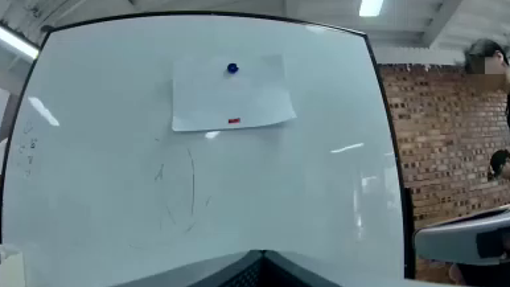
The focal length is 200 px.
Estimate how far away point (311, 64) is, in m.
0.550
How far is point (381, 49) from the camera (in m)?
1.897
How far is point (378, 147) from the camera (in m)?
0.524
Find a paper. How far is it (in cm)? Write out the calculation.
Pixel: (212, 98)
Edge pixels: (173, 95), (287, 89)
Size in the image = √((287 − 173)² + (95 − 89)²) = 114 px
Real size ≈ 28.6 cm
Distance = focal length × real size ÷ size in the image = 200 × 28.6 ÷ 114 = 50.2 cm
